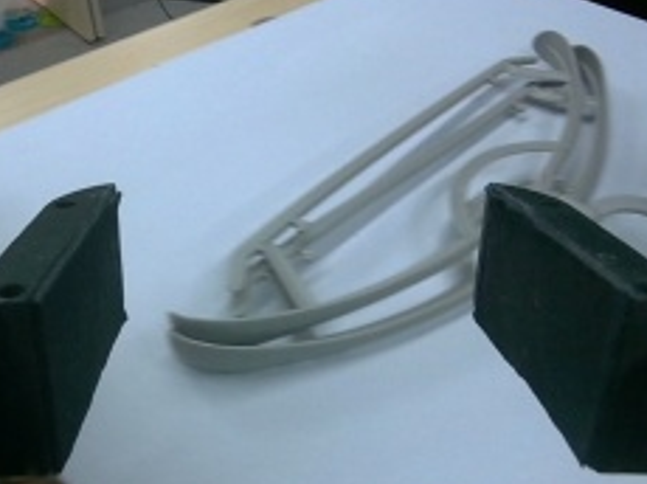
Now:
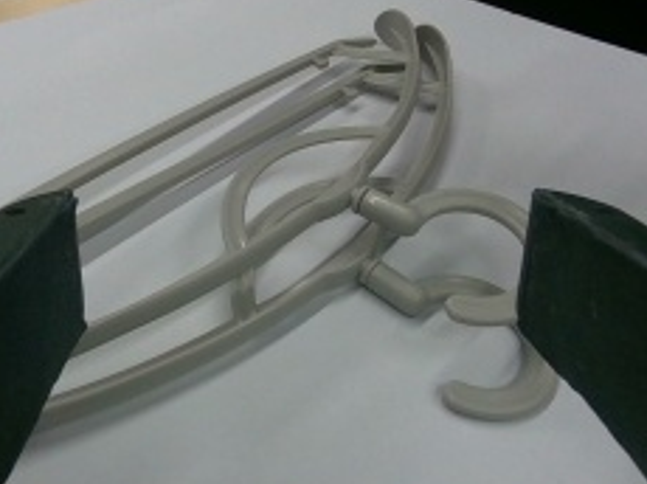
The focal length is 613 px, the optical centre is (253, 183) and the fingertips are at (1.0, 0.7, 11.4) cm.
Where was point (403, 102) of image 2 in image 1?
[571, 118]
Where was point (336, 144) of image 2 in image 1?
[524, 156]
